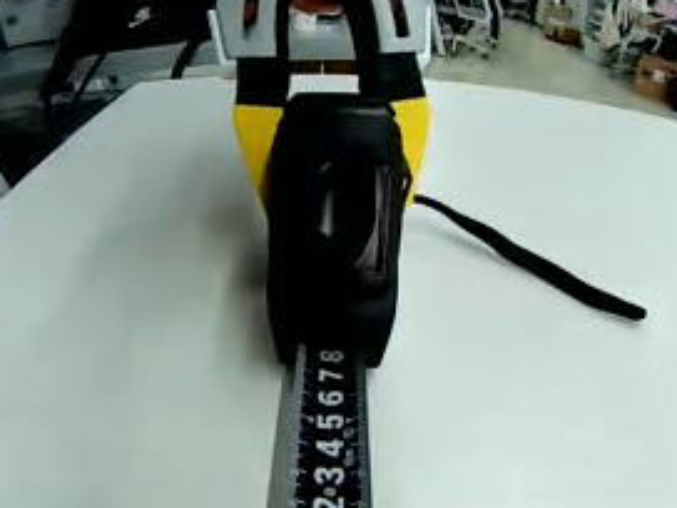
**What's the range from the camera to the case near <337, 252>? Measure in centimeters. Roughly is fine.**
16 centimeters

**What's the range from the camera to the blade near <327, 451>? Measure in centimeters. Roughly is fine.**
14 centimeters

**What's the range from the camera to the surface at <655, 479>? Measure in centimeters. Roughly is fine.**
15 centimeters

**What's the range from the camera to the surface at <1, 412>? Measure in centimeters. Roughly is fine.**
16 centimeters

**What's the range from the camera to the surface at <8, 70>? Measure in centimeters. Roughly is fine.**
103 centimeters

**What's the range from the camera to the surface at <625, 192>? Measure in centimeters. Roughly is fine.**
35 centimeters

